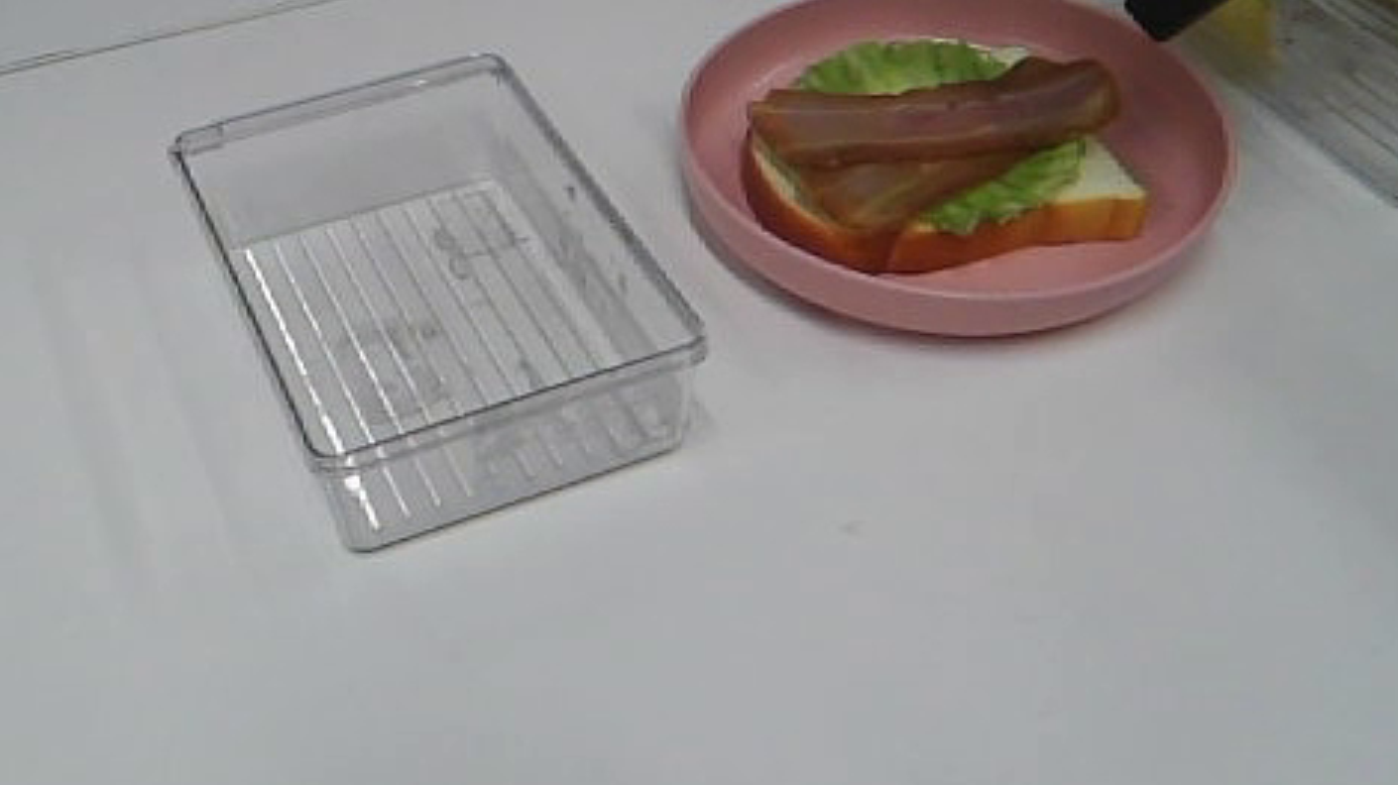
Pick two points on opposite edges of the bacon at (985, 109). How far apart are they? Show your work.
Real span ≈ 13.4 cm
Opposite edges: (758, 139), (1115, 92)
Span in the image = √((1115 − 758)² + (139 − 92)²) = 360 px
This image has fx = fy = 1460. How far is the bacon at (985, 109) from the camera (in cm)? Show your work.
Distance = focal length × real span ÷ span in the image = 1460 × 13.4 ÷ 360 = 54.3 cm
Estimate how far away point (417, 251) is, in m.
0.575
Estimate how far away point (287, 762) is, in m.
0.424
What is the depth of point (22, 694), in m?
0.442
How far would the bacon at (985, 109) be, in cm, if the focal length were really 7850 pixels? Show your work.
Distance = focal length × real span ÷ span in the image = 7850 × 13.4 ÷ 360 = 292.2 cm
